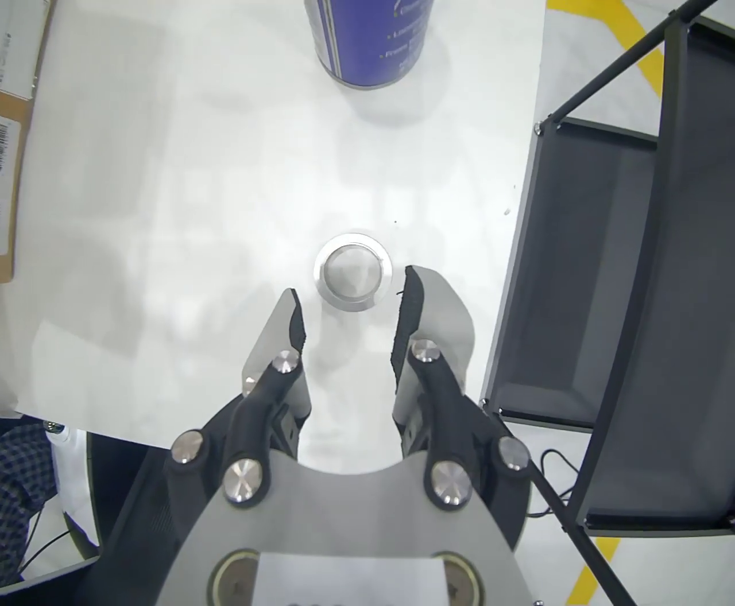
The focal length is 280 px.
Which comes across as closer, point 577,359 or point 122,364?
point 122,364

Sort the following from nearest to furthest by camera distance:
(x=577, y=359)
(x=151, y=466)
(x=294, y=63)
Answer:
(x=294, y=63), (x=151, y=466), (x=577, y=359)

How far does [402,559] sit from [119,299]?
0.24m

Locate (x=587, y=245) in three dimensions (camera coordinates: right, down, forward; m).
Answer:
(0.584, -0.116, 0.654)

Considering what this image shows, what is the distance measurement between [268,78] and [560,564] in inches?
67.02

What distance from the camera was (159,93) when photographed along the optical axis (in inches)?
6.56

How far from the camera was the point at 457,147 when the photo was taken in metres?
0.16

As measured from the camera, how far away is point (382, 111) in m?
0.16

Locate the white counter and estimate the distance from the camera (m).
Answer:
(172, 229), 0.182 m

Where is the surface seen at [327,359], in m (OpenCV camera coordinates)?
(-0.022, 0.048, 0.191)

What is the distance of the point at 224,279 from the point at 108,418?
16.3 cm

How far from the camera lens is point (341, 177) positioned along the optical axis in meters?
0.17

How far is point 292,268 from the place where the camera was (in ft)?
0.60

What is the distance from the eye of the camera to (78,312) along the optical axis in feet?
0.65

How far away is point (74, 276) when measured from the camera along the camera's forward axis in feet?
0.64

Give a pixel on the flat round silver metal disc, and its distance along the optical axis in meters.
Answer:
(352, 280), 0.180 meters

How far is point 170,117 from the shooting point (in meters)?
0.17

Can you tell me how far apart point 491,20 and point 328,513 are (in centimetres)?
24.3

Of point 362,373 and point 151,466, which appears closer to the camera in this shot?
point 362,373
